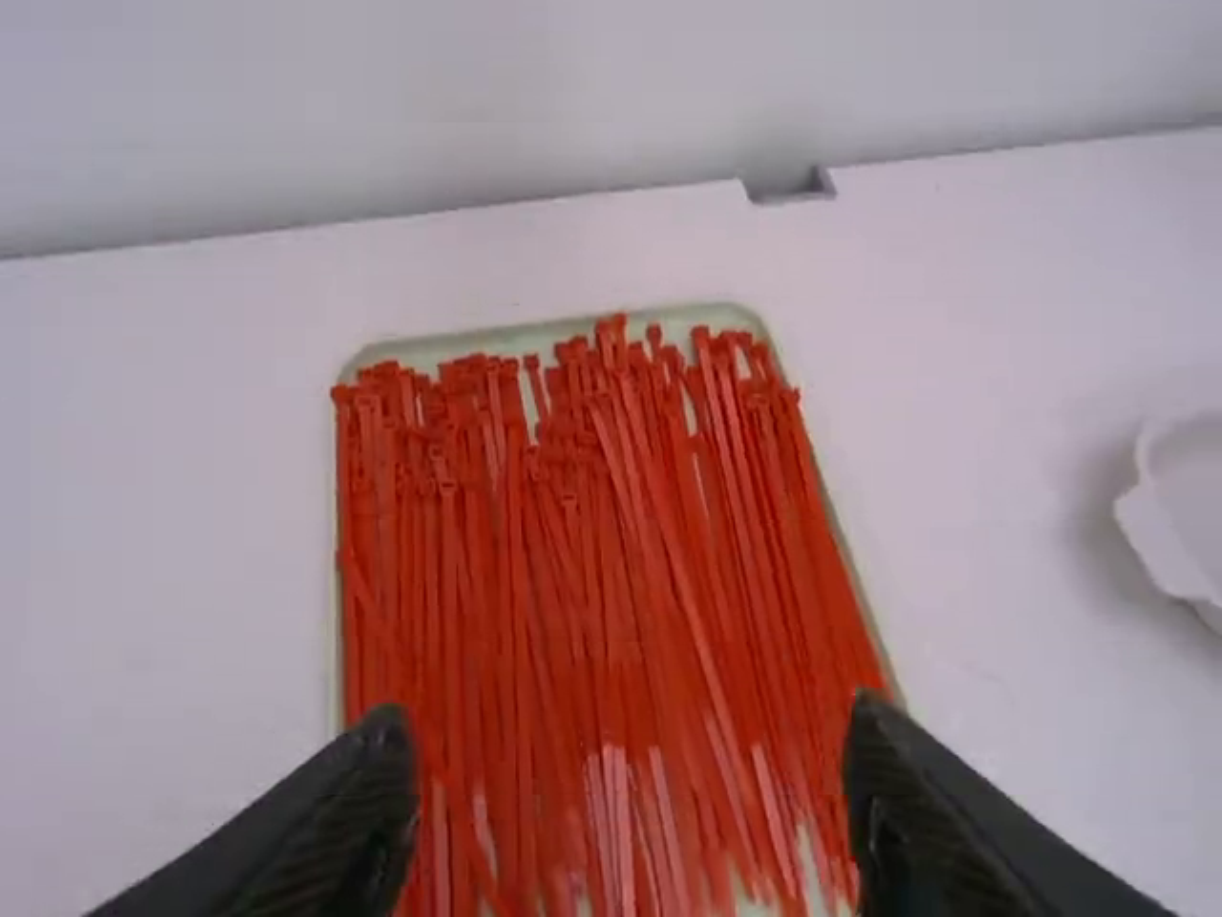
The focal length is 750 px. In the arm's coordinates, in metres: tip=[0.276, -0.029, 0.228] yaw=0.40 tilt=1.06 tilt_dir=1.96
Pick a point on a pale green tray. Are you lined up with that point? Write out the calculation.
Pale green tray: at (352, 362)
Spot straight below the gripper: (623, 901)
Offset right in the image ≈ -0.161 m
Offset up in the image ≈ 0.277 m
Image right, in the arm's axes = (cos(yaw), sin(yaw)) = (cos(0.40), sin(0.40)) = (0.921, 0.389)
Image up, in the arm's axes = (-sin(yaw), cos(yaw)) = (-0.389, 0.921)
Move = offset right × image right + offset up × image up = -0.161 × (0.921, 0.389) + 0.277 × (-0.389, 0.921) = (-0.256, 0.192) m
Goal = tip + move = (0.276, -0.029) + (-0.256, 0.192) = (0.020, 0.163) m
Distance to move = √((-0.256)² + 0.192²) = 0.320 m
Lined up (within 0.02 m)? 0.320 ≥ 0.02, so no
